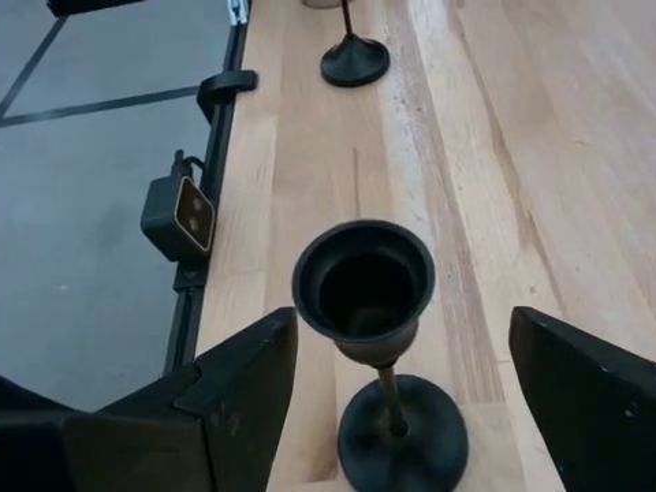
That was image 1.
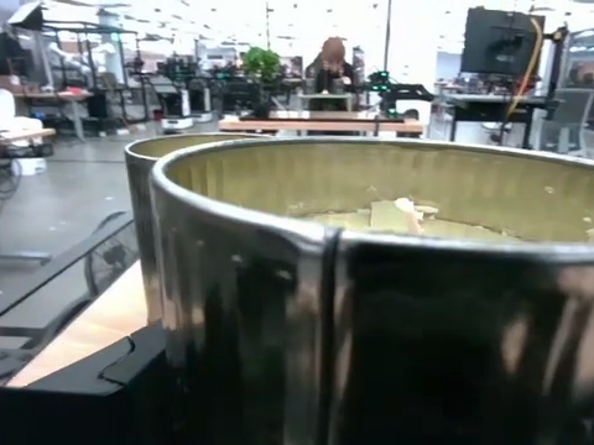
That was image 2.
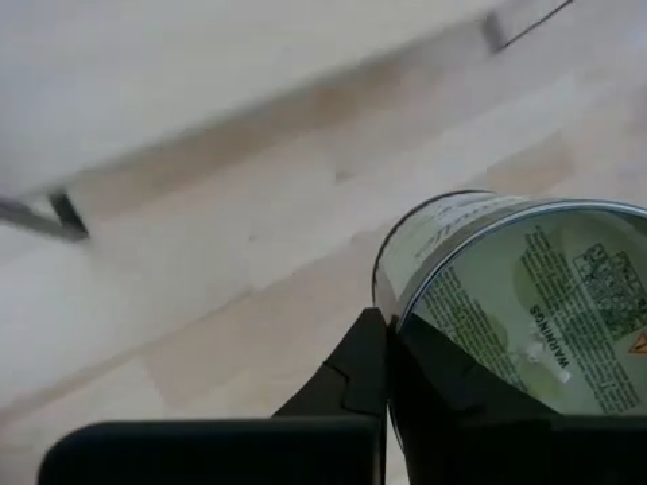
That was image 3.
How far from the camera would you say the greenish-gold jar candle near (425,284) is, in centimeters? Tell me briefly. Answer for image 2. 4 cm from the camera.
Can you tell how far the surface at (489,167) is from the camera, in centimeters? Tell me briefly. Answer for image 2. I'd say 13 cm.
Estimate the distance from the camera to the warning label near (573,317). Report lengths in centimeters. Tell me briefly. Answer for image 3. About 12 cm.
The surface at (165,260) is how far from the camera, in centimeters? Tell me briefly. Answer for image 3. Maybe 32 cm.
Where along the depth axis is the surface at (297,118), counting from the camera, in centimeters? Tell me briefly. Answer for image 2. About 227 cm.
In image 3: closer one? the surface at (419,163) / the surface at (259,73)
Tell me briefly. the surface at (259,73)
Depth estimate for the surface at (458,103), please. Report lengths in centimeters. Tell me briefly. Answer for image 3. 40 cm or so.
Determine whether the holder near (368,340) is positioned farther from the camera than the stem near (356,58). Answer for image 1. No
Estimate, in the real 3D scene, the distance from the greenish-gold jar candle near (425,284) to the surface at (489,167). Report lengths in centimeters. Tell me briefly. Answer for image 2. The distance is about 10 cm.
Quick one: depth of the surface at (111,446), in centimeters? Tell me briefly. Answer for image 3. The camera is 4 cm from the surface at (111,446).
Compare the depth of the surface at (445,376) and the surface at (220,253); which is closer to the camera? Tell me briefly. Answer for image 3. The surface at (445,376), I think.
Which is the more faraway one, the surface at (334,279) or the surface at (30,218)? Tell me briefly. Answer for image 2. The surface at (30,218).
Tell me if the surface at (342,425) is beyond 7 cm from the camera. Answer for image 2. No
